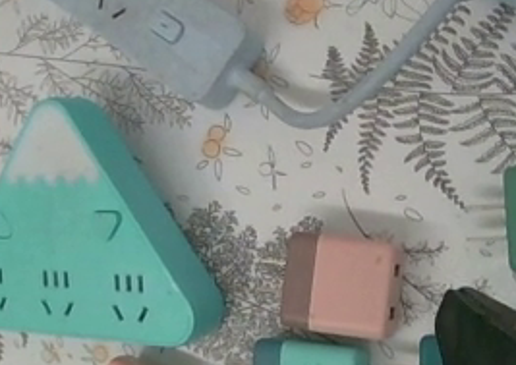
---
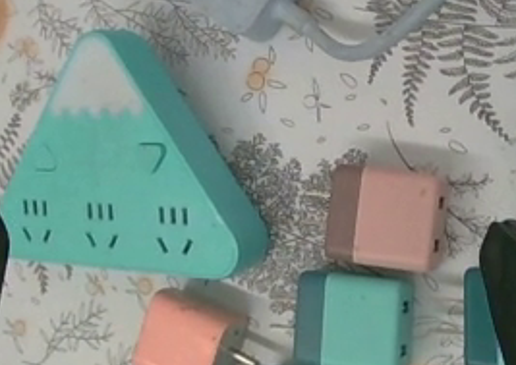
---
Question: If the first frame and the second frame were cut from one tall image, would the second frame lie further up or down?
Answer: down

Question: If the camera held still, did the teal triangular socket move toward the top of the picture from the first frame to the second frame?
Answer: yes

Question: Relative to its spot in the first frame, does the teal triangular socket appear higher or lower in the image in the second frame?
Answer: higher

